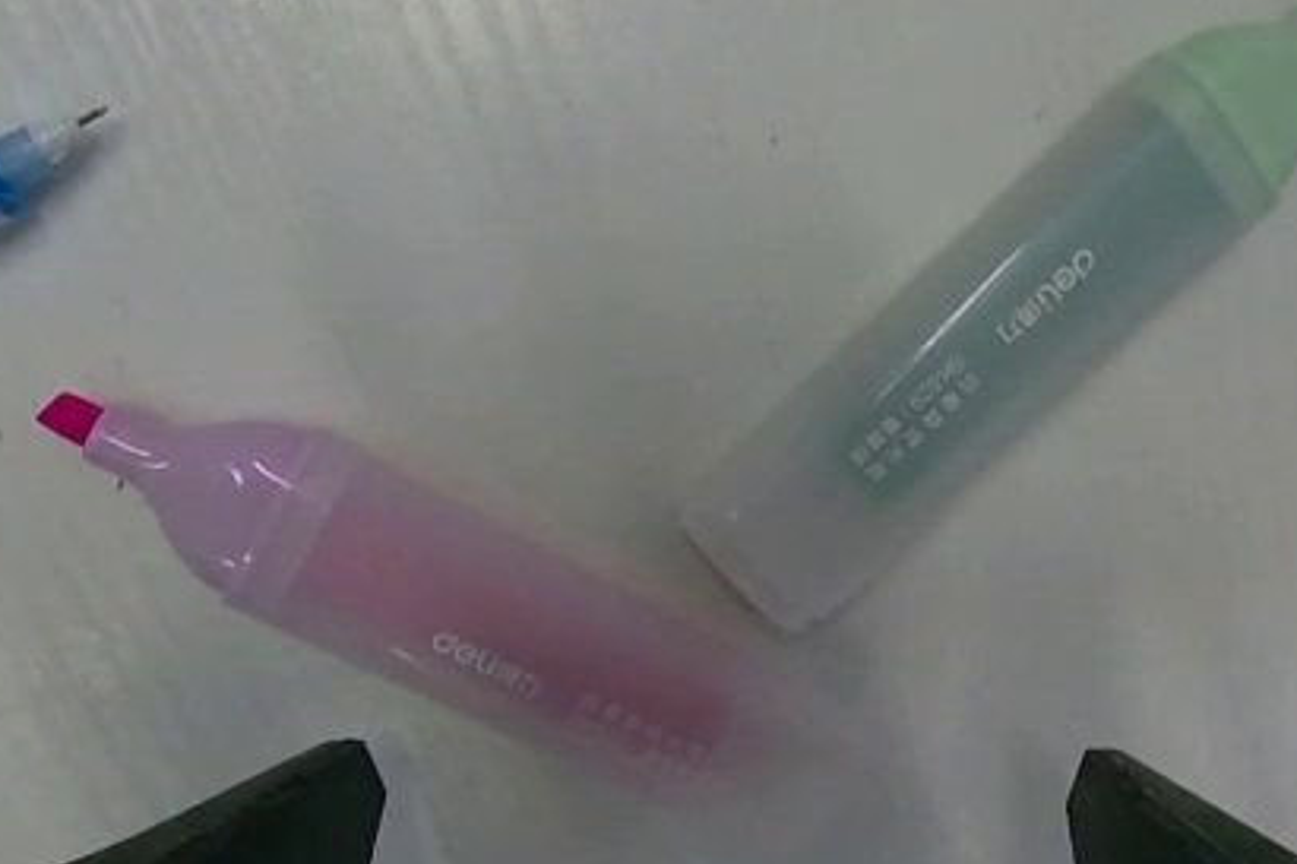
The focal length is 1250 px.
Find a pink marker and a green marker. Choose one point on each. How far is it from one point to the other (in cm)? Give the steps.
Pink marker: at (317, 542), depth ≈ 14.3 cm
Green marker: at (1162, 178), depth ≈ 14.3 cm
Difference in the image plane ≈ 10.6 cm
Depth difference = 14.3 - 14.3 = 0.0 cm
Straight-line distance = √(difference in the image plane² + depth difference²) = √(10.6² + 0.0²) = 10.6 cm
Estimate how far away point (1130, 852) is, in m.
0.124
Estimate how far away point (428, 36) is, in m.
0.133
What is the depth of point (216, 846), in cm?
10.8
